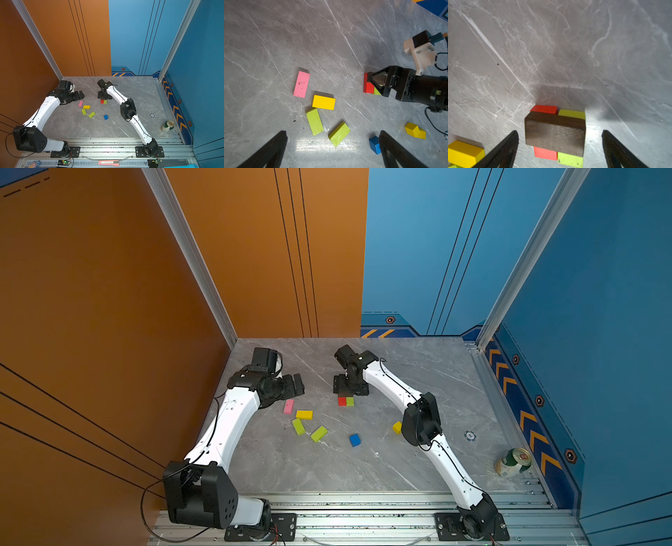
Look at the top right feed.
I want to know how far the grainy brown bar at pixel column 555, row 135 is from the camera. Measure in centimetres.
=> 9.1 cm
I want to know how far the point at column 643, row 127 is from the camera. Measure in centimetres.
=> 10.3 cm
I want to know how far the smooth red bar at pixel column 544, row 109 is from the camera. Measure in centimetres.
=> 11.0 cm
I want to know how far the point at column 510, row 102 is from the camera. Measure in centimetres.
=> 13.0 cm
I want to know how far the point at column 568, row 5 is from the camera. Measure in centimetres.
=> 9.0 cm
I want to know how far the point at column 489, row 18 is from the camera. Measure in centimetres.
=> 10.8 cm
